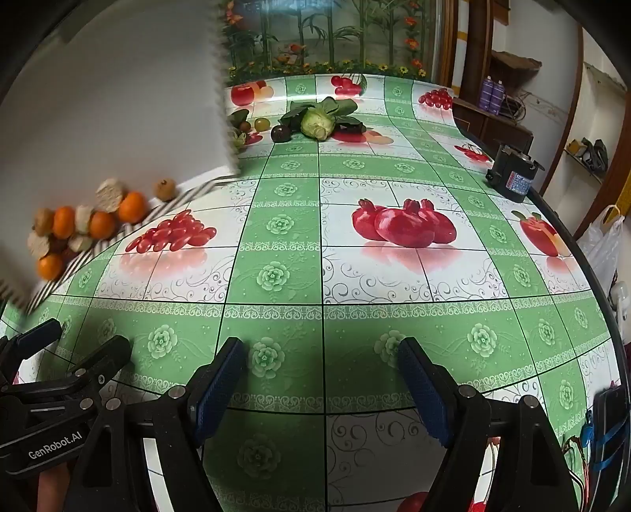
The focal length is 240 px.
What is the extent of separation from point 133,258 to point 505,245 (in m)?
0.327

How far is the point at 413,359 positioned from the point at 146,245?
0.216m

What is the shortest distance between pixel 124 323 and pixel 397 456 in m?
0.184

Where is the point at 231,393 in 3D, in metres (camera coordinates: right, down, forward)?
(-0.036, 0.048, 0.090)

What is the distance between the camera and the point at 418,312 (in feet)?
0.437

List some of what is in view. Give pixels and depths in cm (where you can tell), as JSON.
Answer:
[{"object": "cabbage", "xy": [315, 122], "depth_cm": 26.9}, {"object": "plastic bag", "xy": [603, 244]}, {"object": "sheet", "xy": [118, 78]}, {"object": "orange", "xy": [132, 206], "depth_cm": 17.5}, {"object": "dark round fruit", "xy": [280, 133], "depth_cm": 27.9}]

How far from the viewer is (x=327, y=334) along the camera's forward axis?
0.127 metres

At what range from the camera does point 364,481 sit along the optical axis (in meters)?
0.078

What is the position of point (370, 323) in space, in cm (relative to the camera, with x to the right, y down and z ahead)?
(2.9, 2.4, 13.0)

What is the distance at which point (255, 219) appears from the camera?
0.185 meters

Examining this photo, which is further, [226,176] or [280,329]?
[226,176]

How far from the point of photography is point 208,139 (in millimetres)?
191

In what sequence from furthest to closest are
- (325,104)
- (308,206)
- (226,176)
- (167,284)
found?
(325,104) > (226,176) > (308,206) > (167,284)

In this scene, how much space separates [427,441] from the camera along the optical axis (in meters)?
0.088

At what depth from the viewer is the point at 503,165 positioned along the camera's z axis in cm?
20.3

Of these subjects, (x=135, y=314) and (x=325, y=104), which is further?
(x=325, y=104)

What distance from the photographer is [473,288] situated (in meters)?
0.142

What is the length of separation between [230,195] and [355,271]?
142 mm
